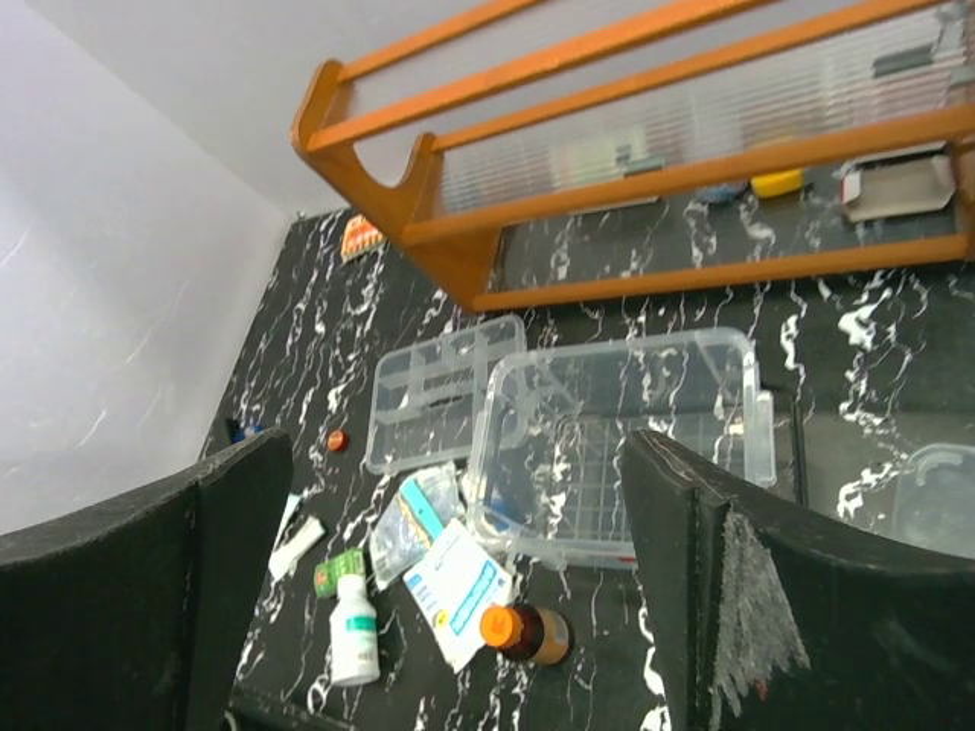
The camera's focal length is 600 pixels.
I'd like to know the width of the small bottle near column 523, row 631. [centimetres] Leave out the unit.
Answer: 4.0
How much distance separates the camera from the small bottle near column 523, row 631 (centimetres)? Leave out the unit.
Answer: 44.7
